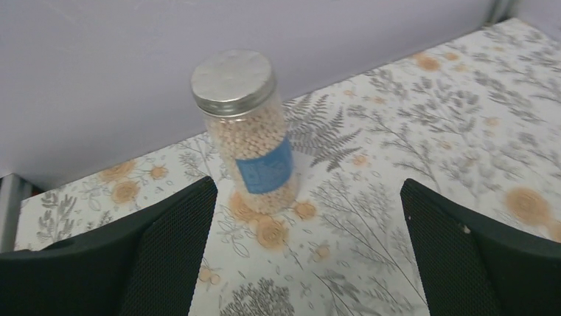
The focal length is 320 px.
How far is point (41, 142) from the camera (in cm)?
35.3
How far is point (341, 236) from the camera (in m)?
0.292
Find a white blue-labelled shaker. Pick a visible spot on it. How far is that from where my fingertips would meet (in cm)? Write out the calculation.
Where the fingertips would meet: pixel (309, 187), depth ≈ 14.9 cm
White blue-labelled shaker: pixel (251, 140), depth ≈ 22.7 cm
Ahead = object depth - fingertip depth = 22.7 - 14.9 = 7.8 cm
Right of the fingertips ≈ -4.3 cm
Down from the fingertips ≈ -2.4 cm
Distance = √(ahead² + right² + down²) = √(7.8² + (-4.3)² + (-2.4)²) = 9.2 cm
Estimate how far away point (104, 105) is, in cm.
35.6
